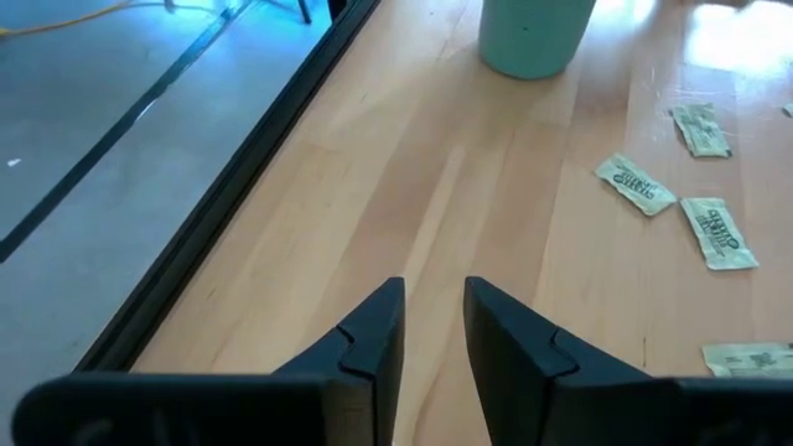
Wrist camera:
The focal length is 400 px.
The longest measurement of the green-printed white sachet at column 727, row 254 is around 6.0 centimeters.
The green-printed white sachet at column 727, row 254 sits 29.1 centimeters from the camera.
